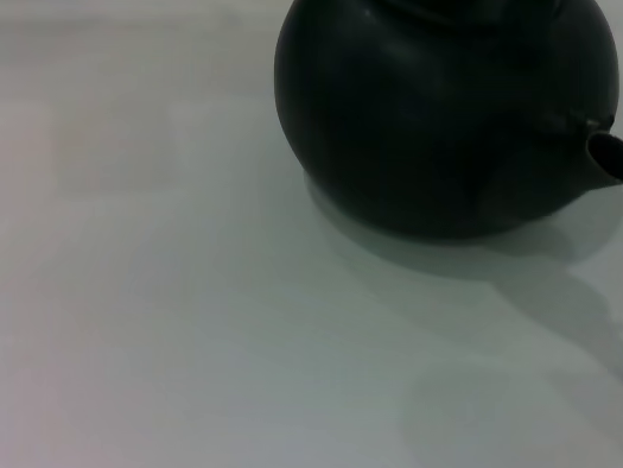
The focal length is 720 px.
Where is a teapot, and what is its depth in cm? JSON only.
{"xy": [449, 113], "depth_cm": 21.7}
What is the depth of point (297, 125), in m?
0.245
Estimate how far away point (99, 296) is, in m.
0.242
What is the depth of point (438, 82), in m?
0.216
